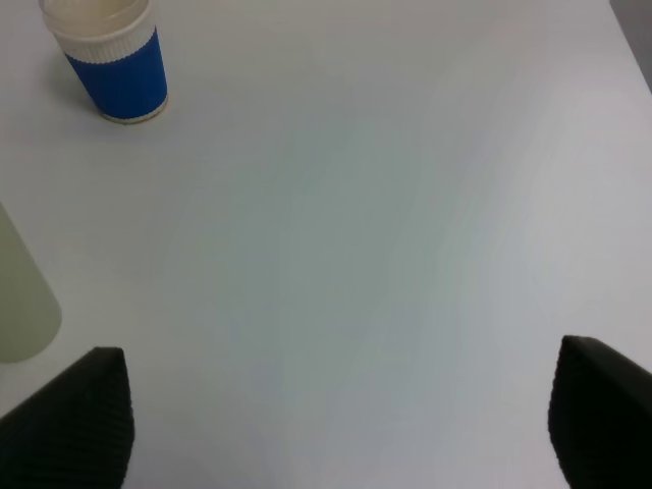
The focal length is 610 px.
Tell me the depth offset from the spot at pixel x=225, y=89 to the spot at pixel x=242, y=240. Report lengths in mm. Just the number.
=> -92
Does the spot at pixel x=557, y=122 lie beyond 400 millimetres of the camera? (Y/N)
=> Y
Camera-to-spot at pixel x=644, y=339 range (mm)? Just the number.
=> 369
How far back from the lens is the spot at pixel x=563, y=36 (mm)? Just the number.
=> 543
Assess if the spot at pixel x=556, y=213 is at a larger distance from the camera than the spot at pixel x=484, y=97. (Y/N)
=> N
